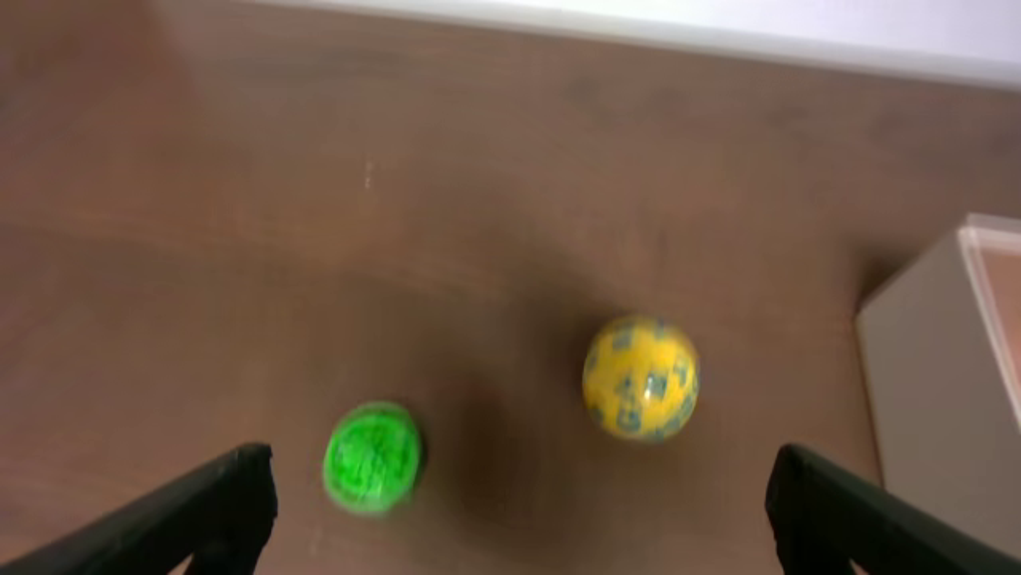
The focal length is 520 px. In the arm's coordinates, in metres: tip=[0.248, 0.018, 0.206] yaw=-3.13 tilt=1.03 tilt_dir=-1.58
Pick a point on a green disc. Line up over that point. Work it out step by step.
Green disc: pixel (374, 449)
Where the gripper would land: (499, 570)
Gap right in the picture: about -0.070 m
Gap up in the picture: about 0.056 m
Picture right, in the arm's axes = (cos(yaw), sin(yaw)) = (cos(-3.13), sin(-3.13)) = (-1.000, -0.012)
Picture up, in the arm's axes = (-sin(yaw), cos(yaw)) = (0.012, -1.000)
Move = gap right * picture right + gap up * picture up = -0.070 * (-1.000, -0.012) + 0.056 * (0.012, -1.000) = (0.071, -0.055) m
New position = tip + move = (0.248, 0.018) + (0.071, -0.055) = (0.319, -0.037) m
Length of the move = sqrt(0.071^2 + (-0.055)^2) = 0.090 m
Lined up to begin with (within 0.02 m)? 0.090 >= 0.02, so no
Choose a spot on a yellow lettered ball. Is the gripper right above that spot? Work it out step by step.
Yellow lettered ball: pixel (640, 380)
Where the gripper would land: (499, 570)
Gap right in the picture: about 0.072 m
Gap up in the picture: about 0.084 m
Picture right, in the arm's axes = (cos(yaw), sin(yaw)) = (cos(-3.13), sin(-3.13)) = (-1.000, -0.012)
Picture up, in the arm's axes = (-sin(yaw), cos(yaw)) = (0.012, -1.000)
Move = gap right * picture right + gap up * picture up = 0.072 * (-1.000, -0.012) + 0.084 * (0.012, -1.000) = (-0.071, -0.085) m
New position = tip + move = (0.248, 0.018) + (-0.071, -0.085) = (0.177, -0.067) m
Length of the move = sqrt((-0.071)^2 + (-0.085)^2) = 0.111 m
Lined up (within 0.02 m)? 0.111 >= 0.02, so no
